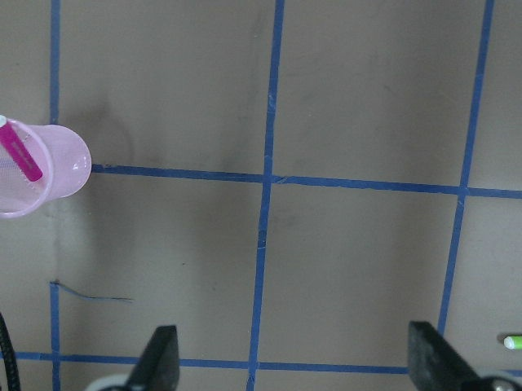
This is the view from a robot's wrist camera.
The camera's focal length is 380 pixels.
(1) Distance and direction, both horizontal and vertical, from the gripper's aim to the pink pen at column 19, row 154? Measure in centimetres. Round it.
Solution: 24 cm left, then 7 cm up
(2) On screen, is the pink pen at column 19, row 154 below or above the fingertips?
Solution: above
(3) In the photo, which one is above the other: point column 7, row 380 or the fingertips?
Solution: the fingertips
